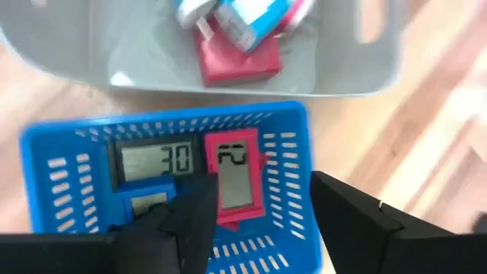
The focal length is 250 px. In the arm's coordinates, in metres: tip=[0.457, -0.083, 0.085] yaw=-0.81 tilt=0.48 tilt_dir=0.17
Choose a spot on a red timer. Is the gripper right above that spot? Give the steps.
Red timer: at (237, 179)
Where the gripper would land: (236, 171)
Gap right in the image ≈ 0.001 m
Gap up in the image ≈ -0.005 m
Image right, in the arm's axes = (cos(yaw), sin(yaw)) = (cos(-0.81), sin(-0.81)) = (0.689, -0.724)
Image up, in the arm's axes = (-sin(yaw), cos(yaw)) = (0.724, 0.689)
Move = gap right × image right + gap up × image up = 0.001 × (0.689, -0.724) + (-0.005) × (0.724, 0.689) = (-0.003, -0.004) m
Target = tip + move = (0.457, -0.083) + (-0.003, -0.004) = (0.454, -0.087) m
Distance to move = √((-0.003)² + (-0.004)²) = 0.005 m
Lined up (within 0.02 m)? 0.005 < 0.02, so yes
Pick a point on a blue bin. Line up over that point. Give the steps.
Blue bin: at (52, 144)
Where the gripper would land: (236, 171)
Gap right in the image ≈ -0.101 m
Gap up in the image ≈ 0.017 m
Image right, in the arm's axes = (cos(yaw), sin(yaw)) = (cos(-0.81), sin(-0.81)) = (0.689, -0.724)
Image up, in the arm's axes = (-sin(yaw), cos(yaw)) = (0.724, 0.689)
Move = gap right × image right + gap up × image up = -0.101 × (0.689, -0.724) + 0.017 × (0.724, 0.689) = (-0.057, 0.085) m
Target = tip + move = (0.457, -0.083) + (-0.057, 0.085) = (0.400, 0.002) m
Distance to move = √((-0.057)² + 0.085²) = 0.102 m
Already lined up (within 0.02 m)? 0.102 ≥ 0.02, so no
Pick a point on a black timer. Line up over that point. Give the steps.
Black timer: at (156, 159)
Where the gripper would land: (236, 171)
Gap right in the image ≈ -0.052 m
Gap up in the image ≈ 0.008 m
Image right, in the arm's axes = (cos(yaw), sin(yaw)) = (cos(-0.81), sin(-0.81)) = (0.689, -0.724)
Image up, in the arm's axes = (-sin(yaw), cos(yaw)) = (0.724, 0.689)
Move = gap right × image right + gap up × image up = -0.052 × (0.689, -0.724) + 0.008 × (0.724, 0.689) = (-0.030, 0.043) m
Target = tip + move = (0.457, -0.083) + (-0.030, 0.043) = (0.427, -0.040) m
Distance to move = √((-0.030)² + 0.043²) = 0.052 m
Already lined up (within 0.02 m)? 0.052 ≥ 0.02, so no
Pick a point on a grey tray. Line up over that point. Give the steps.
Grey tray: at (374, 68)
Where the gripper would land: (236, 171)
Gap right in the image ≈ 0.078 m
Gap up in the image ≈ 0.064 m
Image right, in the arm's axes = (cos(yaw), sin(yaw)) = (cos(-0.81), sin(-0.81)) = (0.689, -0.724)
Image up, in the arm's axes = (-sin(yaw), cos(yaw)) = (0.724, 0.689)
Move = gap right × image right + gap up × image up = 0.078 × (0.689, -0.724) + 0.064 × (0.724, 0.689) = (0.100, -0.012) m
Target = tip + move = (0.457, -0.083) + (0.100, -0.012) = (0.557, -0.095) m
Distance to move = √(0.100² + (-0.012)²) = 0.101 m
Already lined up (within 0.02 m)? 0.101 ≥ 0.02, so no
